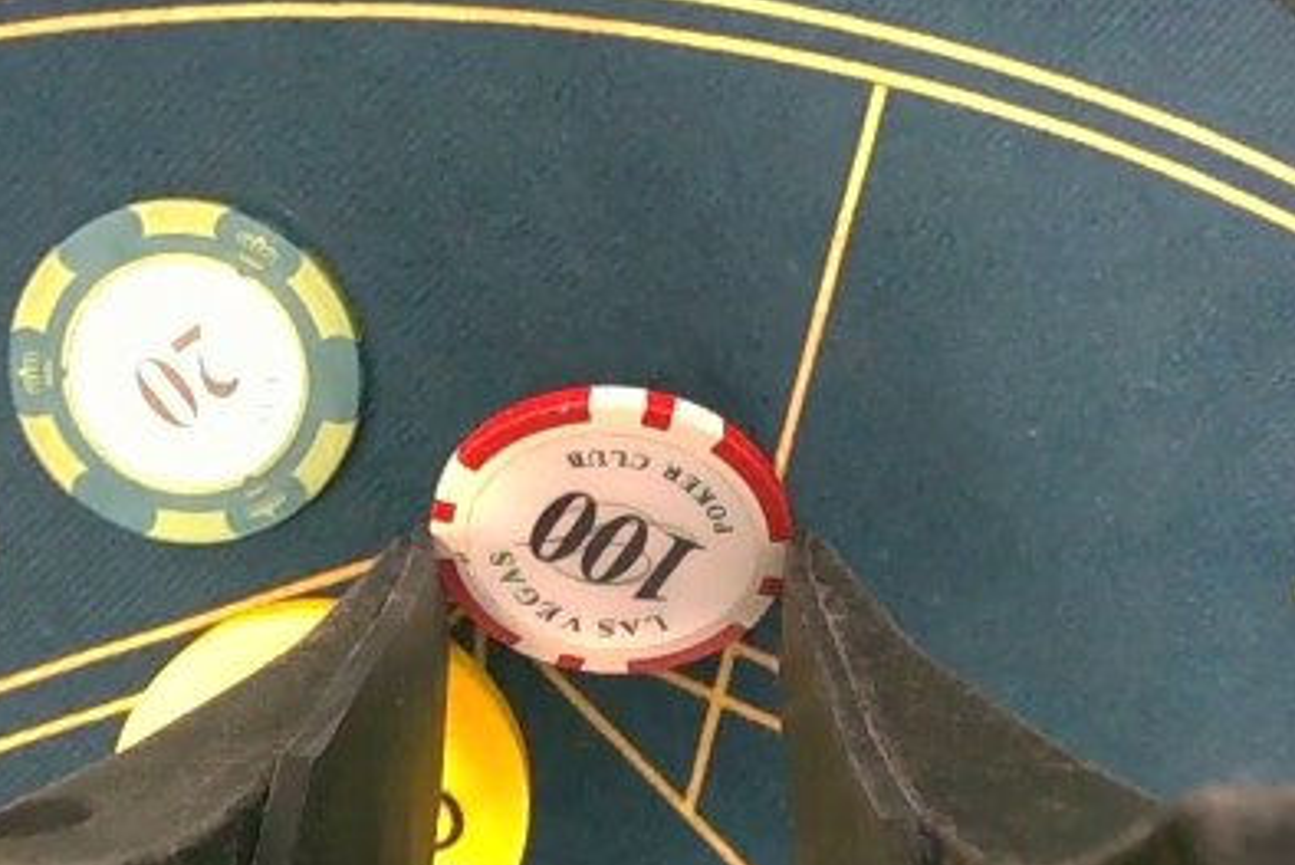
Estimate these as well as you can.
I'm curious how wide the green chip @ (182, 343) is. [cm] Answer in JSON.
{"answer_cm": 4.0}

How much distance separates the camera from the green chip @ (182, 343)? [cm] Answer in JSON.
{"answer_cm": 14.8}

